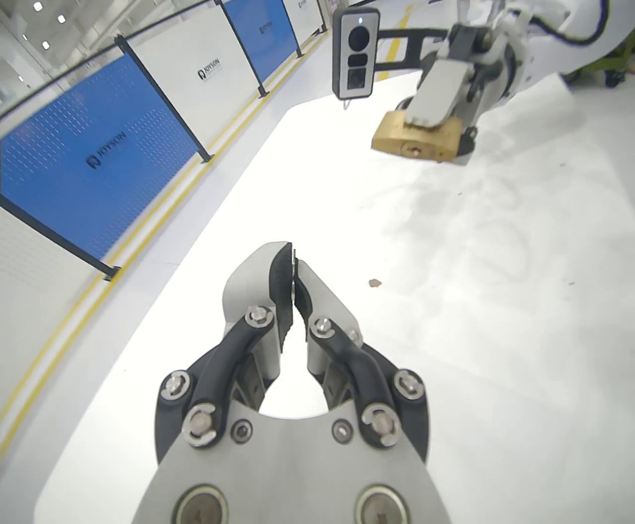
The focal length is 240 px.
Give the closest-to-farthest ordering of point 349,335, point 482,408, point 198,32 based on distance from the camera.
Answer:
1. point 349,335
2. point 482,408
3. point 198,32

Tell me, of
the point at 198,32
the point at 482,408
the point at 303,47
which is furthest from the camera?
the point at 303,47

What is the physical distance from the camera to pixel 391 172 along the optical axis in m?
0.36

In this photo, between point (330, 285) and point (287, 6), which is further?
point (287, 6)

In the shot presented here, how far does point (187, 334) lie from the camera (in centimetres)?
32.9

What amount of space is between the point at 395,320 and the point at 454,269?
8.2cm

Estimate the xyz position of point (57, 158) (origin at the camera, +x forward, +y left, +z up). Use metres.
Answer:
(1.421, 1.585, 0.695)

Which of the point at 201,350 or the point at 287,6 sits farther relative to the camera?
the point at 287,6

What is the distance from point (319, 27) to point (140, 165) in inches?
164.68

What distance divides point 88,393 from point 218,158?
2128 mm

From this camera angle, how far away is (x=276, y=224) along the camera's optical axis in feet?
1.30

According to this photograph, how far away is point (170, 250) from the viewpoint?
1661mm

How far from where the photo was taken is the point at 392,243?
0.29 m

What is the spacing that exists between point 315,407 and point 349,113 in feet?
1.88

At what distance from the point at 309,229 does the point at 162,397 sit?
0.31 metres

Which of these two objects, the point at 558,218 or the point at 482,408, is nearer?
the point at 482,408

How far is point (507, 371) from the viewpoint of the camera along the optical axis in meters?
0.18

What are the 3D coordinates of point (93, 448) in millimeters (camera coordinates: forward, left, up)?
(275, 266, -235)

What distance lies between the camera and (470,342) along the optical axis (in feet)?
0.65

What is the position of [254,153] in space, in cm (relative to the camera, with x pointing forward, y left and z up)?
(212.5, 41.9, 100.7)

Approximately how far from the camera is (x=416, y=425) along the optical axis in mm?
63

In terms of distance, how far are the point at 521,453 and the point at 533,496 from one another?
1.03 inches

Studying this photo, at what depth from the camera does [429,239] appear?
271 mm
